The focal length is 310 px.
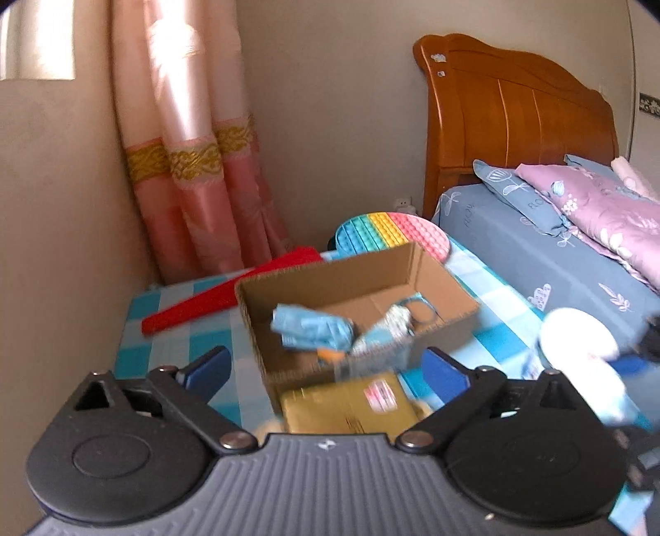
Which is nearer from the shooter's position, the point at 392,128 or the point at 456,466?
the point at 456,466

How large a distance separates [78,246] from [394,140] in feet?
3.66

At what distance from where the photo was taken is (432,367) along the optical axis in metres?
0.13

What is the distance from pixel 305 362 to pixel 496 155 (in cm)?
118.2

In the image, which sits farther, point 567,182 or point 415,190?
point 415,190

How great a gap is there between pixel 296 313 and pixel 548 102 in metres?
1.60

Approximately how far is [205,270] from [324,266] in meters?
0.30

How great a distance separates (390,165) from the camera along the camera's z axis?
1161mm

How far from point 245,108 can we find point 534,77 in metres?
1.40

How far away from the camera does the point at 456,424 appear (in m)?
0.06

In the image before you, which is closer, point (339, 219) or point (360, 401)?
point (360, 401)

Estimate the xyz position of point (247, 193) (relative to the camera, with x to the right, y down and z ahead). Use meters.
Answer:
(-0.155, -0.165, 0.581)

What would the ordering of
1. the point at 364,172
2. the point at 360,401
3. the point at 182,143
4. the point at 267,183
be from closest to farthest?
1. the point at 360,401
2. the point at 182,143
3. the point at 267,183
4. the point at 364,172

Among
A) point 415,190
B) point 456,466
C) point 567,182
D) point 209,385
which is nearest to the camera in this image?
point 456,466

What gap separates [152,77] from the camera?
0.35m

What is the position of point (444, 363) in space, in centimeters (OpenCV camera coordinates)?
(4.8, 3.5, 11.5)

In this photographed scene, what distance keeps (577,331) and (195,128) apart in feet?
1.79

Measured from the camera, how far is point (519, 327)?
0.34 metres

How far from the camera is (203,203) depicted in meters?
0.46

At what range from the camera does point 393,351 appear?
0.26 m

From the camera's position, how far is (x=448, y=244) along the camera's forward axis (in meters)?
0.49

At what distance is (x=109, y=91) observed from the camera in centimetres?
35.7

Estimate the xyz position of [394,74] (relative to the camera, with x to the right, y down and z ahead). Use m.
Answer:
(0.259, -0.763, 0.951)
